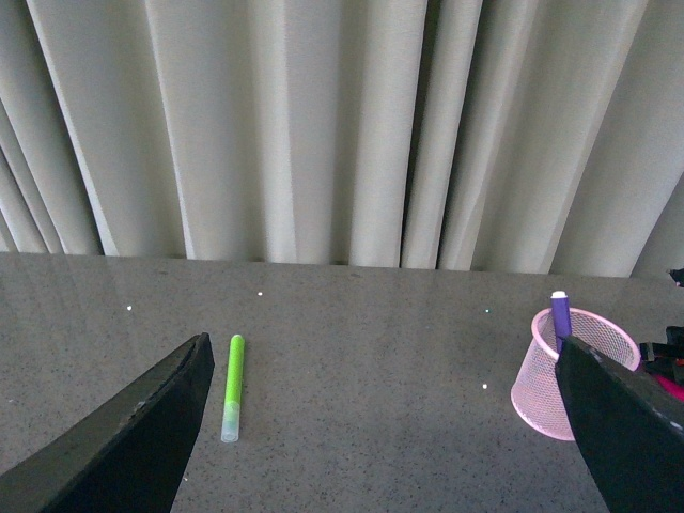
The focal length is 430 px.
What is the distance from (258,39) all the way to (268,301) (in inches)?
13.07

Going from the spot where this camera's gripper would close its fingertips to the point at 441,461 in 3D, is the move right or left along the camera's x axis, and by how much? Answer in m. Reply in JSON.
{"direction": "right", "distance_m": 0.081}

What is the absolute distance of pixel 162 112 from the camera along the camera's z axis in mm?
547

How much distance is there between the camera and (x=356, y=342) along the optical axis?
0.51 m

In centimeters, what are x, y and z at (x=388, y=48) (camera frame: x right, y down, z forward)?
(5.4, -25.0, 49.6)

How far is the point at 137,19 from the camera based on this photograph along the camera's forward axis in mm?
511

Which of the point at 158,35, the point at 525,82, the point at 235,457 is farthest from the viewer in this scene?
the point at 525,82

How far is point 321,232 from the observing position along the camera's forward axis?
652 mm

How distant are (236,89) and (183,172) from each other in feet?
0.43

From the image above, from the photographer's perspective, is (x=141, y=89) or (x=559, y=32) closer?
(x=559, y=32)

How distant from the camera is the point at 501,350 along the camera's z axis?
0.52 meters

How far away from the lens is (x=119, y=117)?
0.56 m

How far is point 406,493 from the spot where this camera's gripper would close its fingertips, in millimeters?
309

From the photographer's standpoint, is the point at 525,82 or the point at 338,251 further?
the point at 338,251

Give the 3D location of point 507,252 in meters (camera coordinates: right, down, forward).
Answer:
(0.270, -0.016, 0.695)

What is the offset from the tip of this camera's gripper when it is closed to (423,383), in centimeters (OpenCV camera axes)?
(8.0, 11.0, 36.2)

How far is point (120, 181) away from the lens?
0.60 m

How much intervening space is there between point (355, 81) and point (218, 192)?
0.816 feet

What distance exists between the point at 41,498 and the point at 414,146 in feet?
1.89

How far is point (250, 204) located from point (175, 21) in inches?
10.20

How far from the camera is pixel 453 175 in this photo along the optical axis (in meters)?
0.60

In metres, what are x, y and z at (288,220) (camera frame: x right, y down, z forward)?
(-0.079, -0.062, 0.627)

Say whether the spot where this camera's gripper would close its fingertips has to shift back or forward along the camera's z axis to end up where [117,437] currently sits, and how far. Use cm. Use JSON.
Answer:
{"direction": "back", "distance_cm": 3.6}

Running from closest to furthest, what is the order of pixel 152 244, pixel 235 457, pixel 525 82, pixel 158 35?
pixel 235 457 → pixel 158 35 → pixel 525 82 → pixel 152 244

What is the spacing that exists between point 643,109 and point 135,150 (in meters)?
0.69

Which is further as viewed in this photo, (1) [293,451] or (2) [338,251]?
(2) [338,251]

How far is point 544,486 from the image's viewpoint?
36.6cm
